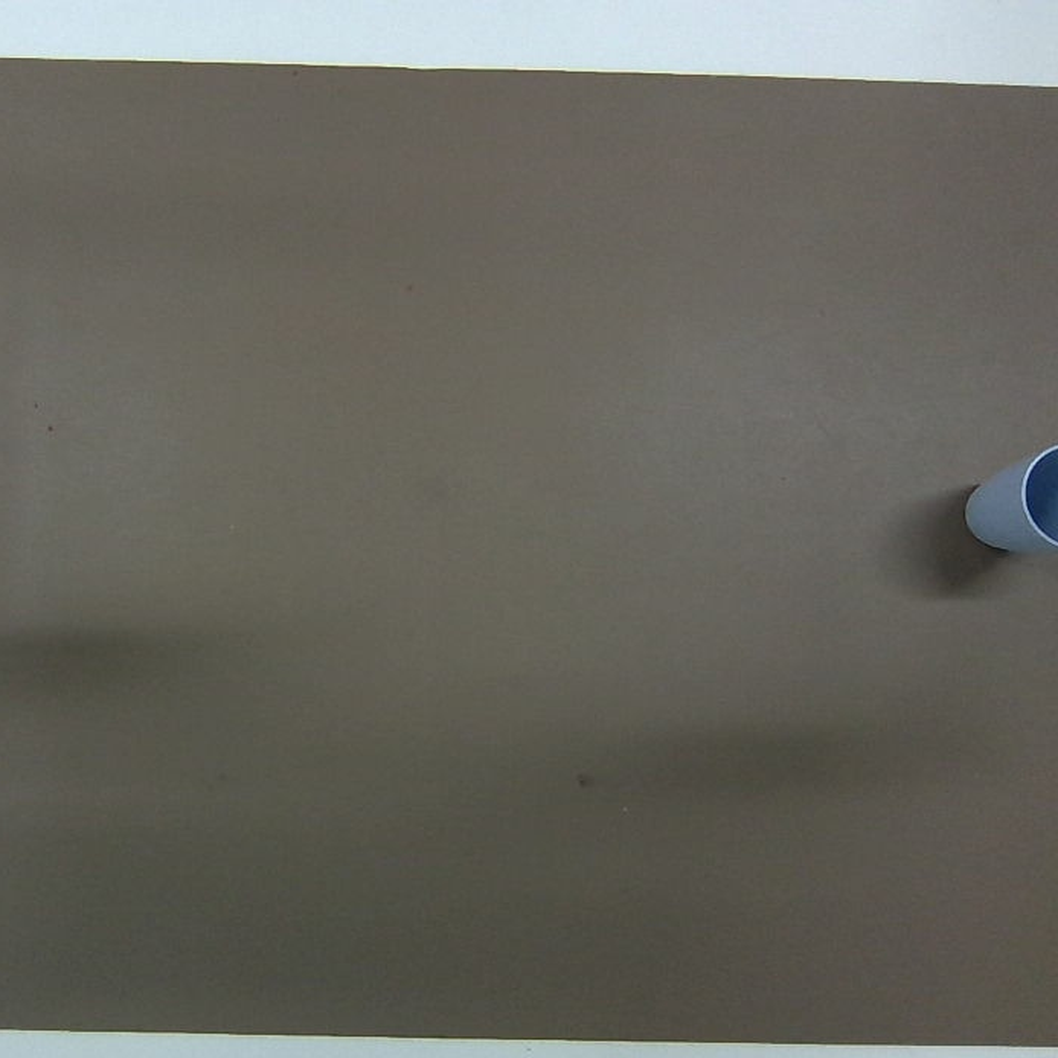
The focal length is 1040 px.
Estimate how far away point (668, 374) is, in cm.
87.0
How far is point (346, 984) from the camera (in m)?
0.817
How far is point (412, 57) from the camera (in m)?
0.888
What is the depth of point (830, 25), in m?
0.891
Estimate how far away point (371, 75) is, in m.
0.883
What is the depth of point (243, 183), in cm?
88.1
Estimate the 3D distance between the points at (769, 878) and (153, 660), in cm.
52.7
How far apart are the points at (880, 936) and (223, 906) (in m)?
0.521
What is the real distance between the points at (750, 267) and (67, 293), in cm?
57.7
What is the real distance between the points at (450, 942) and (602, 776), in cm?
17.9
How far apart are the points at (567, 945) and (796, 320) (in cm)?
54.8
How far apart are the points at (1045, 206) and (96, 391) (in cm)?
81.7
